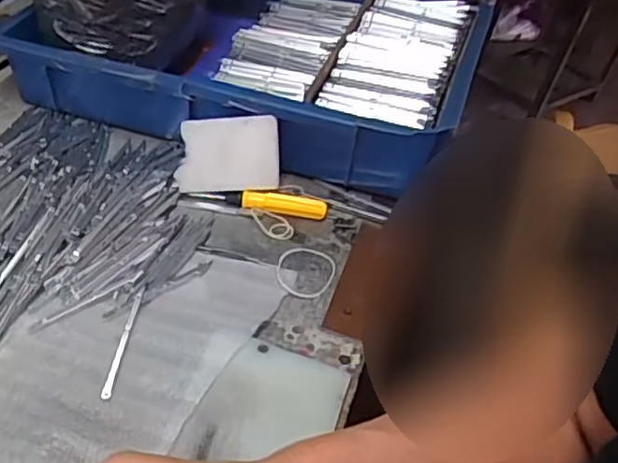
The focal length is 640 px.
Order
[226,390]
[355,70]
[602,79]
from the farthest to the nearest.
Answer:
[602,79]
[355,70]
[226,390]

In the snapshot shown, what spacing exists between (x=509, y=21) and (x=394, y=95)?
148.0 cm

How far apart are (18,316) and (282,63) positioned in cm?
33.8

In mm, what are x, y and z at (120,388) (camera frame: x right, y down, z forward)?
(-120, 100, 390)

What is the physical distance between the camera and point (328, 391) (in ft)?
1.320

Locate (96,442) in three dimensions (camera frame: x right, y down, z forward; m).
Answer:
(-0.125, 0.125, 0.359)

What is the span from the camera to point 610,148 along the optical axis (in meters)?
0.845

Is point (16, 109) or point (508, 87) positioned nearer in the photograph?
point (16, 109)

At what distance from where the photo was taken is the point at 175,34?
61.5 centimetres

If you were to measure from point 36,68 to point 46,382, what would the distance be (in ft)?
1.028

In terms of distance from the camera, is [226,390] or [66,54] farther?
[66,54]

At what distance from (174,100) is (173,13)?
10.6 cm

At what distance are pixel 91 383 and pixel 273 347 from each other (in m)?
0.122

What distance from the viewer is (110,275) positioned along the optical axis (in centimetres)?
44.6

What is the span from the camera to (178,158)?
1.826 feet

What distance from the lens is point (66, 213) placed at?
1.536ft

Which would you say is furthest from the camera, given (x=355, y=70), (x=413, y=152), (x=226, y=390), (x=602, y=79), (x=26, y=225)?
(x=602, y=79)

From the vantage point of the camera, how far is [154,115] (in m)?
0.564

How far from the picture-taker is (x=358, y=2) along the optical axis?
69.6 cm

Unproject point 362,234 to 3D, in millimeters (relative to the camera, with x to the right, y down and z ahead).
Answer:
(39, 2, 525)

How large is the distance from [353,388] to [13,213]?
0.282m

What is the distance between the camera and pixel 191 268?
471 mm

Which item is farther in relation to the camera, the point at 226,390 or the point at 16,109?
the point at 16,109
